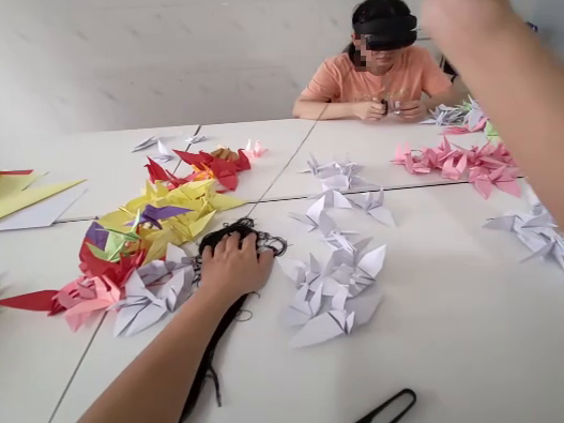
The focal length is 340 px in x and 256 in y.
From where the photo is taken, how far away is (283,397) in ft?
1.22

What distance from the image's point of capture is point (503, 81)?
0.646 feet

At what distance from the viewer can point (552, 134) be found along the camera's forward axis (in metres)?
0.19

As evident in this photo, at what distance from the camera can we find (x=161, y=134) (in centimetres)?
111.3

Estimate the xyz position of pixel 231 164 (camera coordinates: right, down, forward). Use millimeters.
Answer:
(-111, -144, 772)

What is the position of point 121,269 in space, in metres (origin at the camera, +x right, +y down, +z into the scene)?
(-0.213, 0.100, 0.510)

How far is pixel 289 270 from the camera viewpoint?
0.47m

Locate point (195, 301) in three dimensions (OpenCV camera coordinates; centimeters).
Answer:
(-8.9, 12.5, 39.9)

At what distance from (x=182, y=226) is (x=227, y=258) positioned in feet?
0.56

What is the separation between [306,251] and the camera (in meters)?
0.56

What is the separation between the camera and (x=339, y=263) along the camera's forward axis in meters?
0.51

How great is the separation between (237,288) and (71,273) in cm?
30.2

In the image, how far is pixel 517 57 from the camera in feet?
0.61

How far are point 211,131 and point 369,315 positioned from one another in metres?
0.91

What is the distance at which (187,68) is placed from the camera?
1926mm
